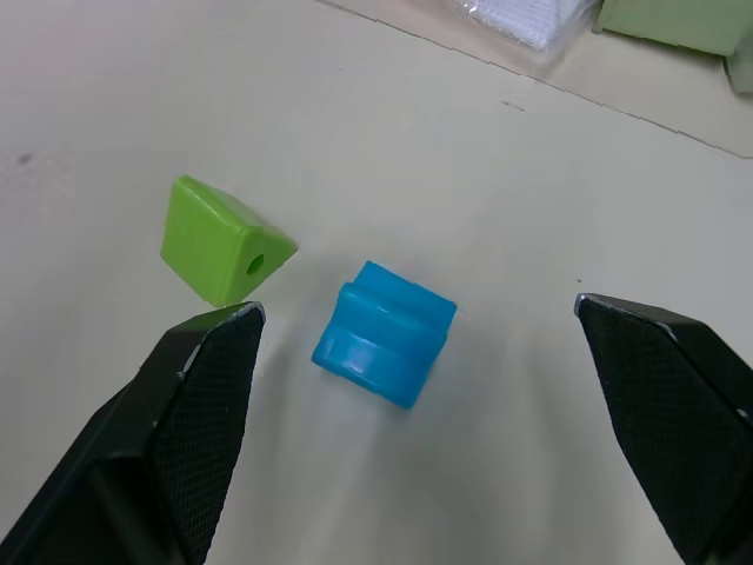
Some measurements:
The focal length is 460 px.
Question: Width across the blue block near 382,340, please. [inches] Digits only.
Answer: 1.1

